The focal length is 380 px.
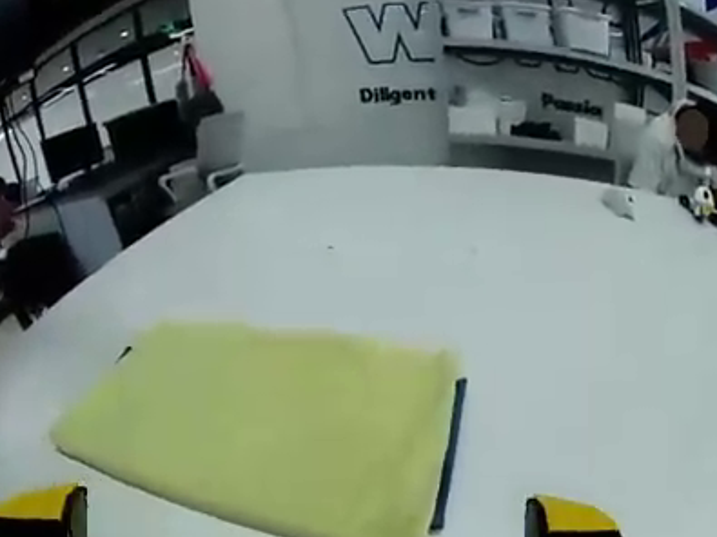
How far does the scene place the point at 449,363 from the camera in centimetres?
35.2

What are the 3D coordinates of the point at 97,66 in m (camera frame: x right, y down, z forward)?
(-2.649, -2.355, 3.019)

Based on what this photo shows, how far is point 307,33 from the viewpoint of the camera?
7.646 feet

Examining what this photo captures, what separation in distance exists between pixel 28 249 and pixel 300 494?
270.3 cm

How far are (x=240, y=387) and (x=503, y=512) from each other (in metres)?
0.258

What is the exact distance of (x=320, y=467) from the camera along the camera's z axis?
258mm

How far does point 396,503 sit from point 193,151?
2651 mm

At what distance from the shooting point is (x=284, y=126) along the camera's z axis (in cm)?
258.2

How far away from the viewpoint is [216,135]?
7.257 feet

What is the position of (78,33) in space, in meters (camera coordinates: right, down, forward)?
(-2.858, -2.808, 2.806)

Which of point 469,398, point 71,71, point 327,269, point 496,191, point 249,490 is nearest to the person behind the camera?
point 249,490

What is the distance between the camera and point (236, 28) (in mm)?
2242

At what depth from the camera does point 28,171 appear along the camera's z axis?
3614 mm

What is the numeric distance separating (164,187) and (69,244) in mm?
732

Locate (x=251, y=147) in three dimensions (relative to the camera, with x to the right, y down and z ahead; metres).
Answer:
(-0.759, -0.915, 2.673)

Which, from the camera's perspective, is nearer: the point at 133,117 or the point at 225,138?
the point at 225,138

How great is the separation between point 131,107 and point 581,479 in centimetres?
427.3

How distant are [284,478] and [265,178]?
3.335ft

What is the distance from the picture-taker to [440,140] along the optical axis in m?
2.572

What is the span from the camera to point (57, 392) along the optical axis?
1.098 ft

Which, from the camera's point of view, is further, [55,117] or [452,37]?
[55,117]

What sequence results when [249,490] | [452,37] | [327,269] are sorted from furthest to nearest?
[452,37], [327,269], [249,490]

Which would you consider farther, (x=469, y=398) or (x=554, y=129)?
(x=554, y=129)
